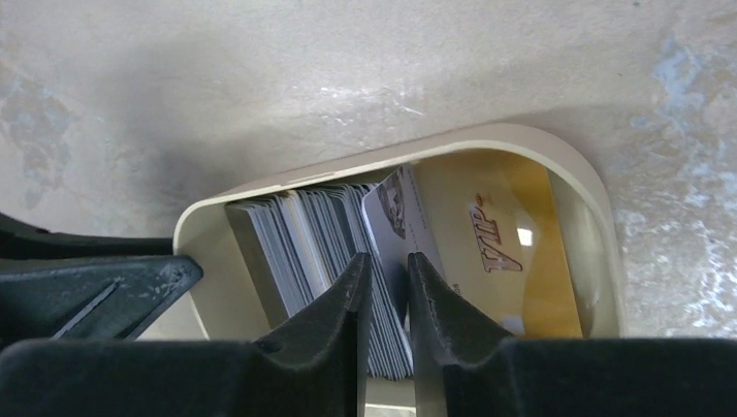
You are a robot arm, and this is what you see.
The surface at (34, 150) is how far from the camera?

326 millimeters

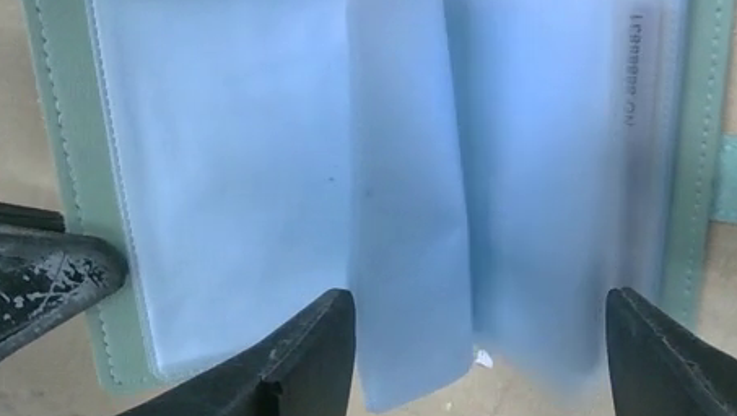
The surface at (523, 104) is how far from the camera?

163 millimeters

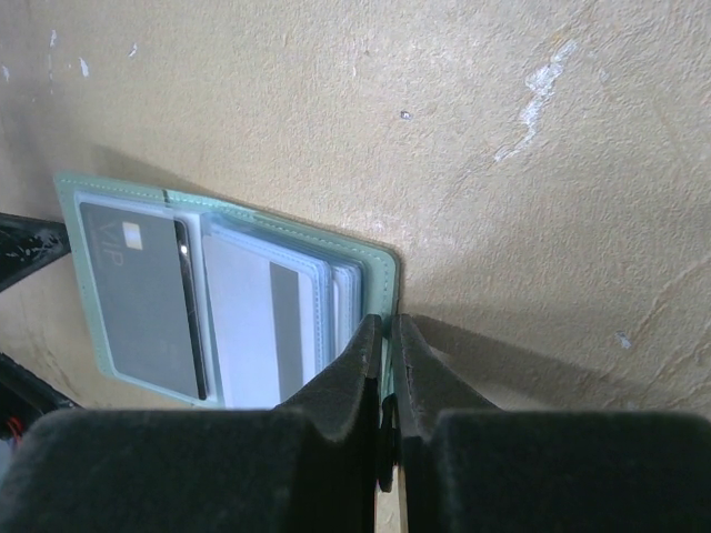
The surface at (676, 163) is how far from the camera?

94 millimeters

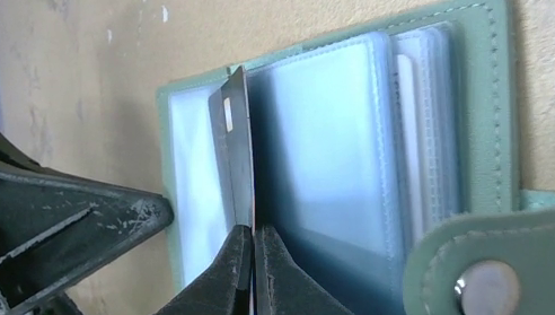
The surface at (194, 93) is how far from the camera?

191 millimeters

